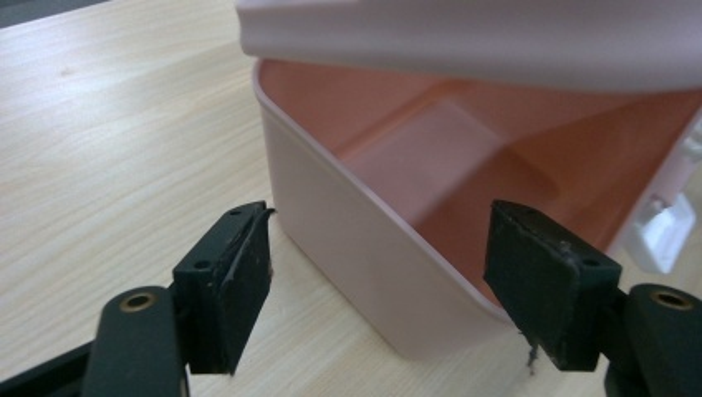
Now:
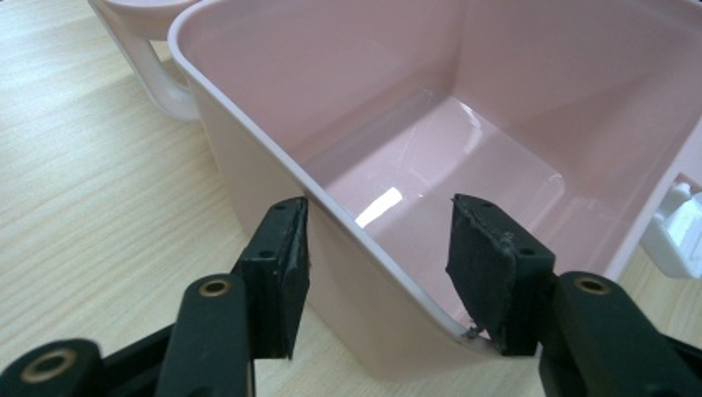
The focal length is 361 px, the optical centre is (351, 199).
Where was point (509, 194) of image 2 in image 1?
hidden
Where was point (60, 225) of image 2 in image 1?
[138, 217]
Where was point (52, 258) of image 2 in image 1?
[132, 246]
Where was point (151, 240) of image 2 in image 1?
hidden
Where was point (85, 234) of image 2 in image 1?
[159, 226]
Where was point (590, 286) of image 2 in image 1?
on the gripper
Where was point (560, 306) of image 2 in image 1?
on the gripper
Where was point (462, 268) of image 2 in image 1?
on the gripper
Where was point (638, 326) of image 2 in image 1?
on the gripper
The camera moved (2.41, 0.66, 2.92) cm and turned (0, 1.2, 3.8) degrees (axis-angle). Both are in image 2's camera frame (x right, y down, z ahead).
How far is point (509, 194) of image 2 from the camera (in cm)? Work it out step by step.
In image 1: hidden, so can't triangulate
Depth ≈ 25.7 cm
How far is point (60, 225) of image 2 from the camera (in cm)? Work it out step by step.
In image 1: (138, 217)
Lens distortion: small
Corrected for the turn = (138, 217) rotated by (0, -1.2, -3.8) degrees = (129, 232)
Disparity in x = 129 - 60 = 69 px
Pixels from centre = 129 - 351 = -222 px
Depth = (focal length * move right - pixels from centre * move ahead) / disparity = (361 * 2.41 - (-222) * 2.92) / 69 = (870.01 - (-648.24)) / 69 = 1518.25 / 69 = 22.0 cm
